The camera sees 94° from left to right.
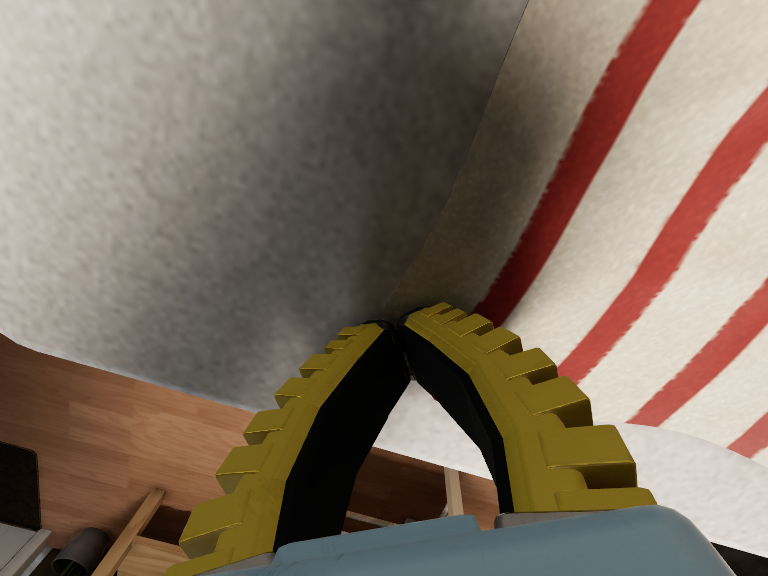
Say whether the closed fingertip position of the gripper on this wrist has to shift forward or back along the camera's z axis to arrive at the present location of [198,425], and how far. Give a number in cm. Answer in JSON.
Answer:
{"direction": "forward", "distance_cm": 117.6}

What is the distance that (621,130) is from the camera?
11.0 centimetres

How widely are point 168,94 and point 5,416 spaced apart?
190.0 cm

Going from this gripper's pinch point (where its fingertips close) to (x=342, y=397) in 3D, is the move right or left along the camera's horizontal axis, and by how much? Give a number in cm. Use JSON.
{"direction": "left", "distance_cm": 2.0}

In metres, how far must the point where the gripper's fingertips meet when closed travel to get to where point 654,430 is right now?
0.116

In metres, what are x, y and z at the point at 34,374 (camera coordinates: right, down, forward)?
(-1.232, 0.305, 1.258)

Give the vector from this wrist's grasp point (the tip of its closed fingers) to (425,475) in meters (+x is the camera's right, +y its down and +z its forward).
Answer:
(0.151, 0.691, 1.222)

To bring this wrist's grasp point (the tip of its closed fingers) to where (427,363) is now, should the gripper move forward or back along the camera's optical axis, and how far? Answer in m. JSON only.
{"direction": "back", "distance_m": 0.022}

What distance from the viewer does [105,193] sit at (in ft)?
0.412

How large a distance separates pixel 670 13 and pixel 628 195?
0.050m

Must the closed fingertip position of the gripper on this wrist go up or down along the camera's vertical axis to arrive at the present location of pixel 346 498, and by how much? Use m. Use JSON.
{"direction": "down", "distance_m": 0.033}

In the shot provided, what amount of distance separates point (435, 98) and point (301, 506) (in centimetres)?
11.6

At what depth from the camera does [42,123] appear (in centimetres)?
11.8

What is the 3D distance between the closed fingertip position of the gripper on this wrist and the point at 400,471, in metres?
1.395

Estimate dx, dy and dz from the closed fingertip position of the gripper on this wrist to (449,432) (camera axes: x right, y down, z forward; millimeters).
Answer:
(21, 41, 21)

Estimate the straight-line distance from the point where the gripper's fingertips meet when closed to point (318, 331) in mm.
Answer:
35

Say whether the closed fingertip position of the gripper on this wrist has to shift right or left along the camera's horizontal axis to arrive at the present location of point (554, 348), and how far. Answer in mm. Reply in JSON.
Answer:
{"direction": "right", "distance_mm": 59}

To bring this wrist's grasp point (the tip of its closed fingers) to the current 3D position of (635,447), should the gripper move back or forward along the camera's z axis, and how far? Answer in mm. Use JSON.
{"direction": "forward", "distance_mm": 20}

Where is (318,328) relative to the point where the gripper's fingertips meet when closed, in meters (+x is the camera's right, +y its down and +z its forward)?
(-0.034, -0.007, 0.004)

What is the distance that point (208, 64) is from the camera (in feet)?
0.359
